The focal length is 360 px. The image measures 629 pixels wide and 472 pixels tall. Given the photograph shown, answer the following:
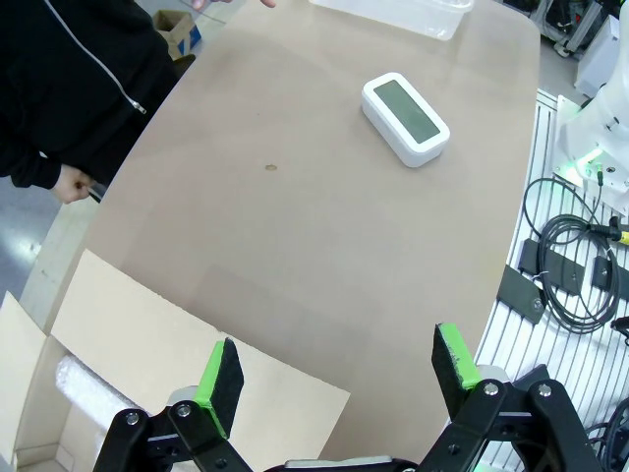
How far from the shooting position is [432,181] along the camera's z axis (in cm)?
48.0

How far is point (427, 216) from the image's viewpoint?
0.47 m

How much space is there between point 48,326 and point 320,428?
0.46 metres

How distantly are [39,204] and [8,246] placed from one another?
0.33 meters

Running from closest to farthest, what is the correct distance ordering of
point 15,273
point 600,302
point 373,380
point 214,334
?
point 214,334
point 373,380
point 600,302
point 15,273

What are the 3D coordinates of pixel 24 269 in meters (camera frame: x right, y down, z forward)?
(-1.558, 0.160, 1.454)

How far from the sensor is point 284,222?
47.5 centimetres

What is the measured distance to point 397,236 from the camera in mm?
461

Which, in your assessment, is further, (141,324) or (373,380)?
(373,380)

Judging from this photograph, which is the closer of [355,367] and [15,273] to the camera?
[355,367]

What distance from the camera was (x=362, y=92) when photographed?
479 mm

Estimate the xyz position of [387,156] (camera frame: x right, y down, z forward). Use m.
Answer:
(0.106, -0.120, 0.494)

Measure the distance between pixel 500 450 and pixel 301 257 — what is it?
495 mm

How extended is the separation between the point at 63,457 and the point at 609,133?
3.716ft

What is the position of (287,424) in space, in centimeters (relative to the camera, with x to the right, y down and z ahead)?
(-2.5, 17.5, 30.7)

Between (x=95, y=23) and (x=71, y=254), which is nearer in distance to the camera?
(x=95, y=23)

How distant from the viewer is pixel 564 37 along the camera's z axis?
150.4cm

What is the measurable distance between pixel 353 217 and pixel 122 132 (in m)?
0.48

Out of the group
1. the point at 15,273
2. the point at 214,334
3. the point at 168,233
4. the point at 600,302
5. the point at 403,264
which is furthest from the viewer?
the point at 15,273

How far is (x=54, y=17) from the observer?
34.6 cm

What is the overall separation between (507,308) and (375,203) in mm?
324

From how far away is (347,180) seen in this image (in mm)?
487

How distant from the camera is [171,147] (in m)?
0.52
